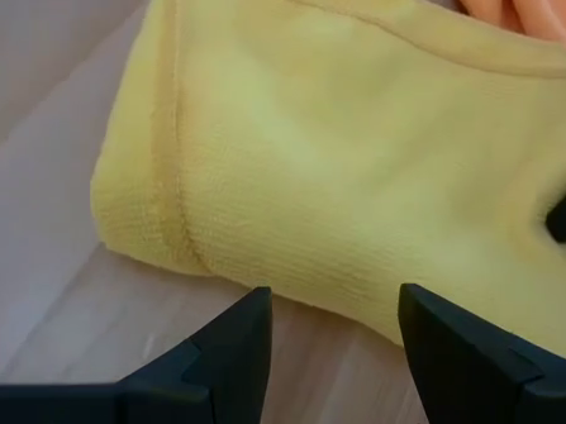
wrist cam: the yellow towel at (352, 141) above or below the jaws' center line, how far
A. 3.7 cm up
B. 3.7 cm down
-> A. 3.7 cm up
how far left-right is the yellow towel at (352, 141) relative to the hand
-> 0.9 cm to the right.
gripper pushed 2 cm where it points... still short of the yellow towel at (352, 141)?
A. Yes
B. No
-> A. Yes
